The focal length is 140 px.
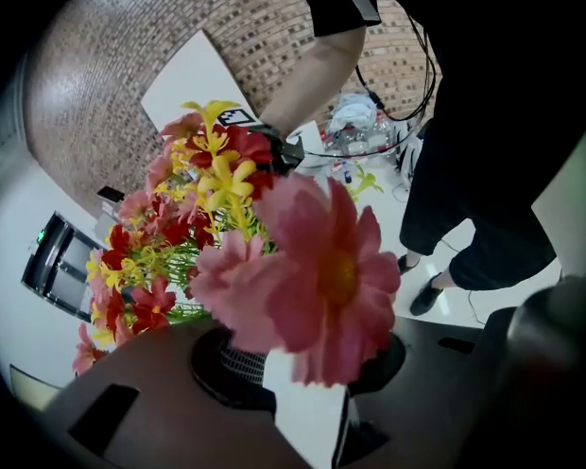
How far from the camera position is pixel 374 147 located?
1.022 m

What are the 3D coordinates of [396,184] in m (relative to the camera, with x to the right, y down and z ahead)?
(0.803, -0.386, 0.930)

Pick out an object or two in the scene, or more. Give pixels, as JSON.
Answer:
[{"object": "white pot", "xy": [305, 411]}, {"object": "big pink bloom", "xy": [314, 274]}]

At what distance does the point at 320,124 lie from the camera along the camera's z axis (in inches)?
42.08

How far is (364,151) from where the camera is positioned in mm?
1053

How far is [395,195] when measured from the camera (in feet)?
2.944

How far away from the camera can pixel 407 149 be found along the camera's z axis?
72.0 centimetres

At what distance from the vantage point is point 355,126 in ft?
2.857

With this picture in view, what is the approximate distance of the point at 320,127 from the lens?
1.078 meters

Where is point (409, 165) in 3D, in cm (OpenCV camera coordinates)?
(79.5, -46.7, 75.1)

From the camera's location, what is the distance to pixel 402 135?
0.862 meters
